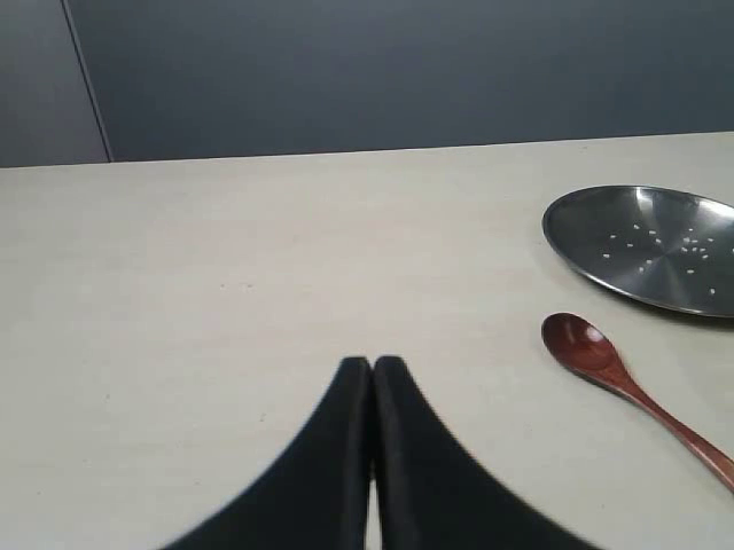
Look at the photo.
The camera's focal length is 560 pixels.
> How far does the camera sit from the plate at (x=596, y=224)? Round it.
20 in
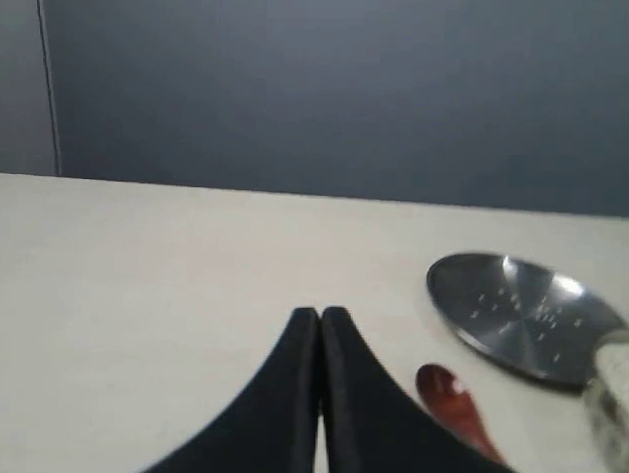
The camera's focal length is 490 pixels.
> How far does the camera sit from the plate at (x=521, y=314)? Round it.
20 in
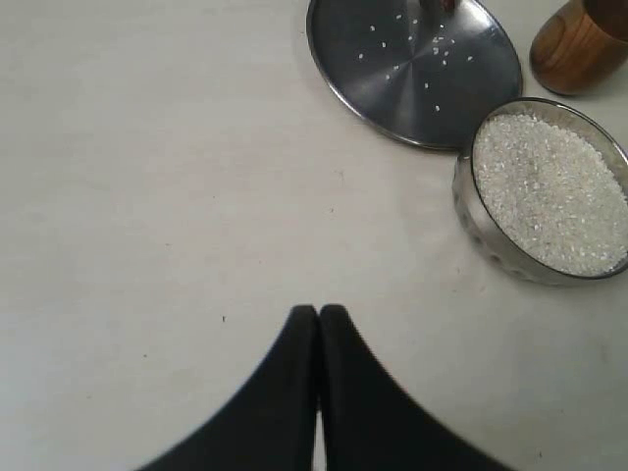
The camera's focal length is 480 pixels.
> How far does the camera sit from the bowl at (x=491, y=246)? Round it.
13 in
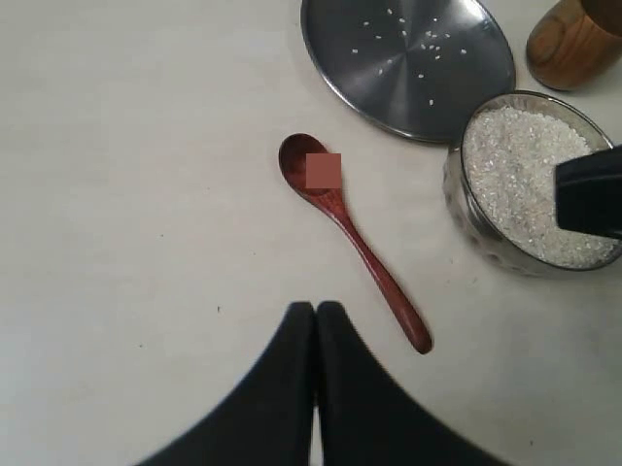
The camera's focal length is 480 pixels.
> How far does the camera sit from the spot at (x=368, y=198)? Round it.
14 in
